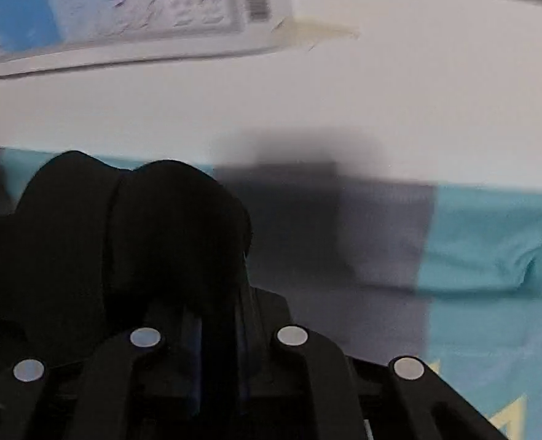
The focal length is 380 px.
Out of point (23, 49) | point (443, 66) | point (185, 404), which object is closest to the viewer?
point (185, 404)

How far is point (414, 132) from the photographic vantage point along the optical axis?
9.98 inches

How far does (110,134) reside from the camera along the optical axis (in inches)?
12.51

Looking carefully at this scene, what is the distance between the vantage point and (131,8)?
218mm

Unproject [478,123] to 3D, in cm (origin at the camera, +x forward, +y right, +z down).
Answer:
(23.4, 15.0, -6.2)

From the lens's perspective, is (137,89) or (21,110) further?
(21,110)

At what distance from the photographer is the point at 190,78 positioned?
0.845 feet

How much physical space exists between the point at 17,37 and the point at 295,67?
24.5cm

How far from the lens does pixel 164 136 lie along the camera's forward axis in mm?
306

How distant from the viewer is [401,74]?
223 mm

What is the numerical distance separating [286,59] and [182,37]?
0.073m

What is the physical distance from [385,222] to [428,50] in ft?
0.468

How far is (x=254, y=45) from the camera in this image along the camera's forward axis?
0.746 ft

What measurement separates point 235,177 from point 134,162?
0.101 m

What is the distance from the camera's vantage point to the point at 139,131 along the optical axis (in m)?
0.307

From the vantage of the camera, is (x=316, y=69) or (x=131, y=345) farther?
(x=316, y=69)

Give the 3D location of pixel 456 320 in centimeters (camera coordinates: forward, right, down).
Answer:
(26.7, 14.8, 8.2)

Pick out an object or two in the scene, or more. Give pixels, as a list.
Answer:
- black garment [114, 239]
